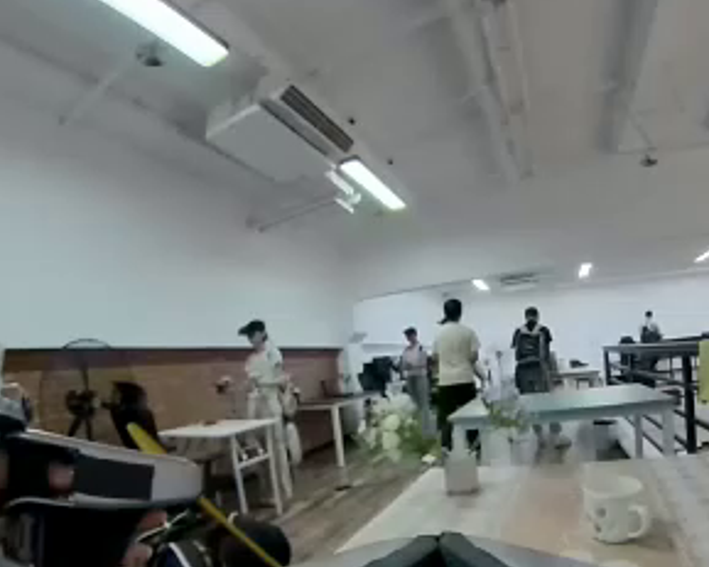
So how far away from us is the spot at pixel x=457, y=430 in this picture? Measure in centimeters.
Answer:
176.7 cm.
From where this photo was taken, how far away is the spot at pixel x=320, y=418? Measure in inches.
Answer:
175.1 in.
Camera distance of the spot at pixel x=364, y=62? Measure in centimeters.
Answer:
286.8 cm.
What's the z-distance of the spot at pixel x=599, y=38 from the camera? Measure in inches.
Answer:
98.8 in.
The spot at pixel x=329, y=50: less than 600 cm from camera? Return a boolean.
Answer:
True
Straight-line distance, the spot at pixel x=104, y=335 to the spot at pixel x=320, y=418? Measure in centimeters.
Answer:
265.9 cm.
